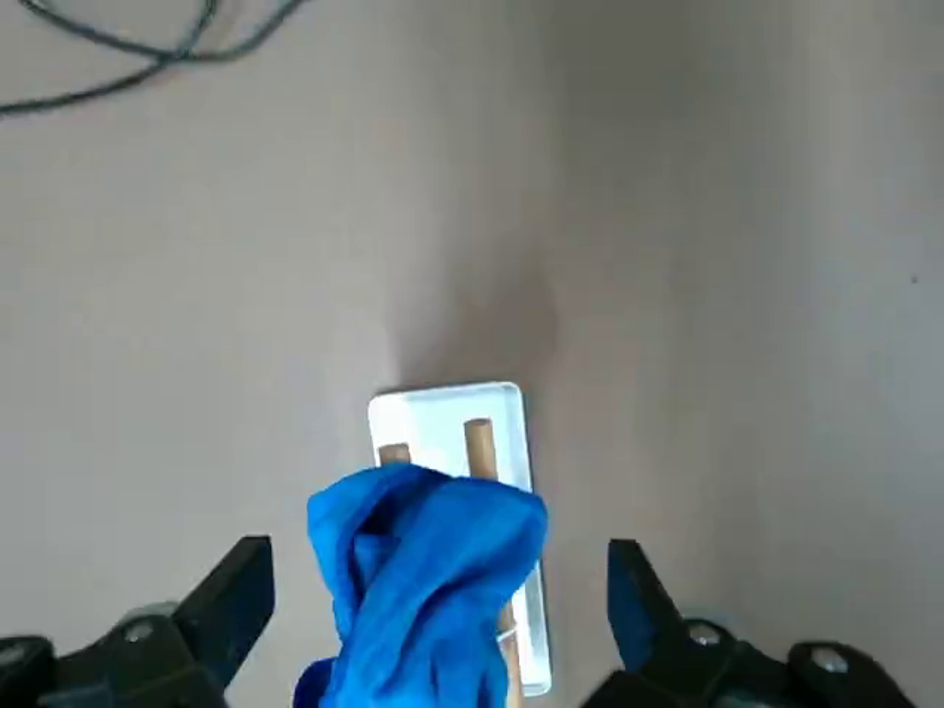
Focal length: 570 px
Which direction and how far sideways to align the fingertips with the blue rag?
1.5 cm to the left
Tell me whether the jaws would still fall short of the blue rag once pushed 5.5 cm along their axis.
yes
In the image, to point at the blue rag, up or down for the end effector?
down
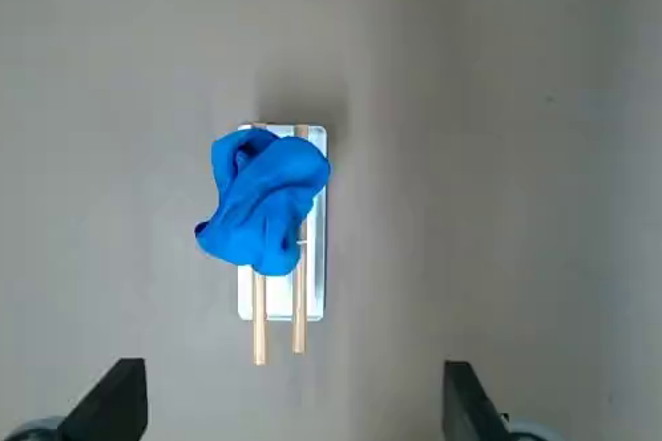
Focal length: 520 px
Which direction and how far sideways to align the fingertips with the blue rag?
4.8 cm to the left
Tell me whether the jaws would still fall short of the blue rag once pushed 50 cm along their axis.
no
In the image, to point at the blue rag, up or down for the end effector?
up
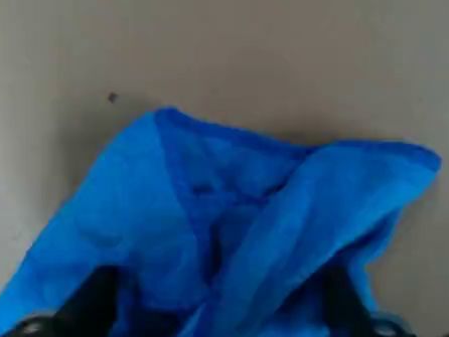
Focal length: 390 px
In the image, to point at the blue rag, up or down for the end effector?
up
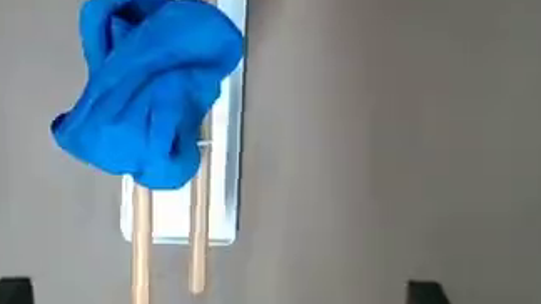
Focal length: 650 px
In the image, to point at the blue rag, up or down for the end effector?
up
